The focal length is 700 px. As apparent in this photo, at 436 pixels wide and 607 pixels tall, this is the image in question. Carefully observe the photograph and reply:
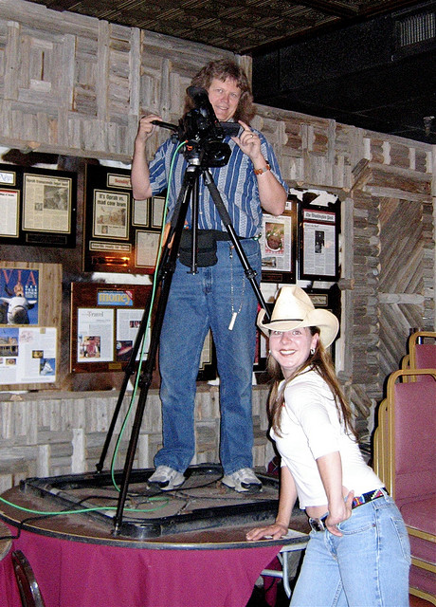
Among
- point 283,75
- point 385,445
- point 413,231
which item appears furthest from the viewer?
point 413,231

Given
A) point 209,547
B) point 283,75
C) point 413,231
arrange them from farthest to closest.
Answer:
point 413,231
point 283,75
point 209,547

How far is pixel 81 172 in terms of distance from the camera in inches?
141

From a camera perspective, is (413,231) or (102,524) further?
(413,231)

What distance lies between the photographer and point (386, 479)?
2.80 meters

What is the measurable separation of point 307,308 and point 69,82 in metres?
2.00

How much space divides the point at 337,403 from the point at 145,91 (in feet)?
7.88

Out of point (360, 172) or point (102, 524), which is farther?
point (360, 172)

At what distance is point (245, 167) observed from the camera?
2.97 metres

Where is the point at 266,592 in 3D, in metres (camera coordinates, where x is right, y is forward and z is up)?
(0.22, 3.20, -1.31)

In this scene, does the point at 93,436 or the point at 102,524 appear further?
the point at 93,436

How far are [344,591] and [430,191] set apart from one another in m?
3.81

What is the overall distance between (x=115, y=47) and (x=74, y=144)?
60cm

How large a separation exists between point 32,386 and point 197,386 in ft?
3.08

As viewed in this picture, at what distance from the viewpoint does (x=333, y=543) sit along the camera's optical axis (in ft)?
6.44

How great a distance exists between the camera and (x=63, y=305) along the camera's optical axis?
353cm

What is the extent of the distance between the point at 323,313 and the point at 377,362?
2539mm

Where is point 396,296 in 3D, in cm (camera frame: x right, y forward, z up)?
(124, 489, 5)

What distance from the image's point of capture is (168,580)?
2.19 metres

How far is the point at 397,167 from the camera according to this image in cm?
497

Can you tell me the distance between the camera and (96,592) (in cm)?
220

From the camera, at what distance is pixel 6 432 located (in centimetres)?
331

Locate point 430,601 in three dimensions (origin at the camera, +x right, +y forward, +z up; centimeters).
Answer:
(84, 276, -117)
